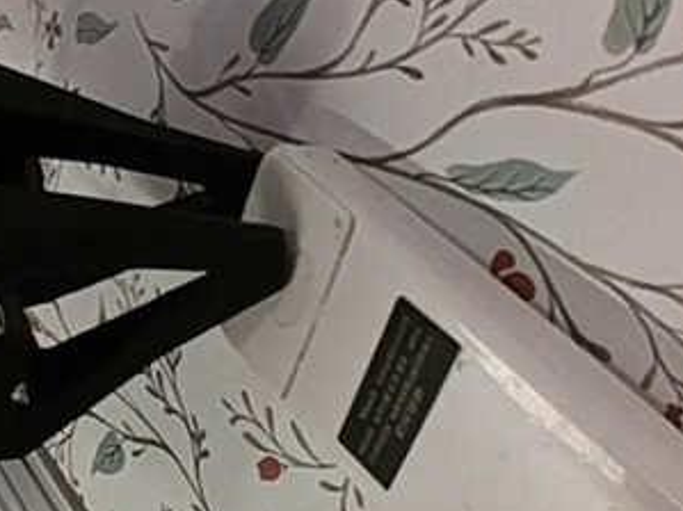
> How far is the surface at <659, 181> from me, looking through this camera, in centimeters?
12.7 centimeters
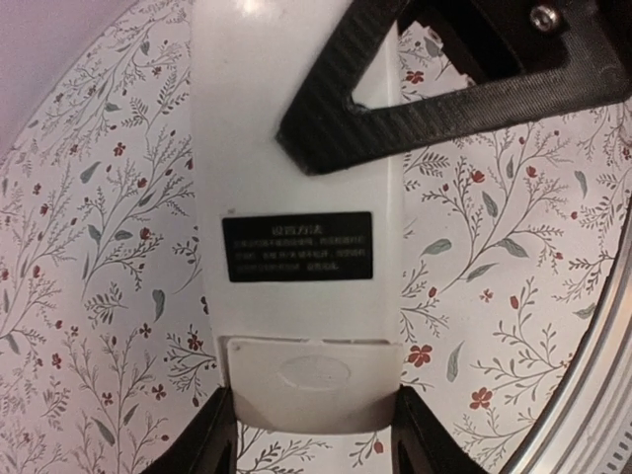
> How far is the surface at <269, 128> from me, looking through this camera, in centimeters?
7.5 centimeters
